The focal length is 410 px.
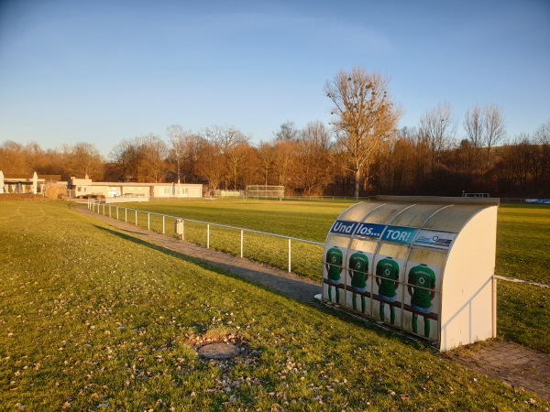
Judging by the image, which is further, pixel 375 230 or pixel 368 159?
pixel 368 159

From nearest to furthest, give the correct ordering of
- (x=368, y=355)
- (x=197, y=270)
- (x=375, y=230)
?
(x=368, y=355)
(x=375, y=230)
(x=197, y=270)

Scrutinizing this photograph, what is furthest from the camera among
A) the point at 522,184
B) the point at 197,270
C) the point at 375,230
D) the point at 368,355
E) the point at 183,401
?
the point at 522,184

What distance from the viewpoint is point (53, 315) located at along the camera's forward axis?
7215 mm

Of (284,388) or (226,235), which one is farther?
(226,235)

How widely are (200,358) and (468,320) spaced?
13.9 ft

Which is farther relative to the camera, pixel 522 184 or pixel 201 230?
pixel 522 184

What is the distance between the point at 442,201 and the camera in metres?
7.52

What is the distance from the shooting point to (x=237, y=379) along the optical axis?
16.4ft

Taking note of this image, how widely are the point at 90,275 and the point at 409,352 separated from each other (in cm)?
809

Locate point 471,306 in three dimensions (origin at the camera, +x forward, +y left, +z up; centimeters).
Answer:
(655, -317, -162)

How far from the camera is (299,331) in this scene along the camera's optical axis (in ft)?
22.2

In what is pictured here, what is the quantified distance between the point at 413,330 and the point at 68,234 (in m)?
17.1

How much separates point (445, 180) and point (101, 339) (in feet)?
245

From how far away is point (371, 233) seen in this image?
25.2 ft

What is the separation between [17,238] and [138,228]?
795 cm

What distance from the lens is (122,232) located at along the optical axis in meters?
22.5

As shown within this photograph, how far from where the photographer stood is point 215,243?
18.4 metres

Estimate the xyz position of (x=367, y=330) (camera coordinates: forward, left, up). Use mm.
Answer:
(6977, -1580, -2146)

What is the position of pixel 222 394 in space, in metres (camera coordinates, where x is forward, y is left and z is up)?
(4.63, 0.60, -2.14)

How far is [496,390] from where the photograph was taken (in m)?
4.88

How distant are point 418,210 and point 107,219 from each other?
94.1ft

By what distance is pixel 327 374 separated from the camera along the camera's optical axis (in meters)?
5.18
